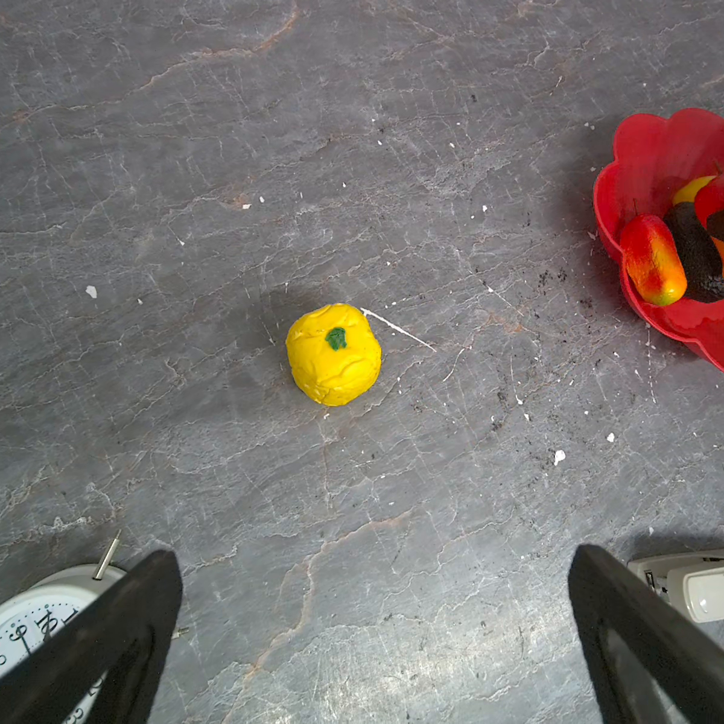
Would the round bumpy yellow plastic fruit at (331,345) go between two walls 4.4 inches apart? yep
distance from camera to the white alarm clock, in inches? 8.3 inches
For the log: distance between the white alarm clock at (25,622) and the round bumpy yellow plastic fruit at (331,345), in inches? 8.2 inches
